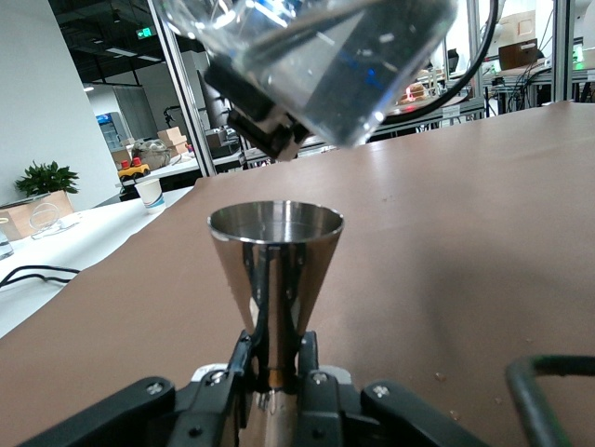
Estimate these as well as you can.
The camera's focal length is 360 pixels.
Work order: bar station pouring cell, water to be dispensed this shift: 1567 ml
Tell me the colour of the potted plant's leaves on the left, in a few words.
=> Dark green
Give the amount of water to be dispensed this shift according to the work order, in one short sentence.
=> The work order calls for 1567 ml of water to be dispensed this shift.
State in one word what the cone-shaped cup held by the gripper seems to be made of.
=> Metal
Looking at this photo, is the steel cup @ (276, 270) or the surface at (344, 155) farther from where the picture was taken?
=> The surface at (344, 155), it's more distant.
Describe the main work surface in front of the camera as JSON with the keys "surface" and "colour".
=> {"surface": "tabletop", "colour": "brown"}
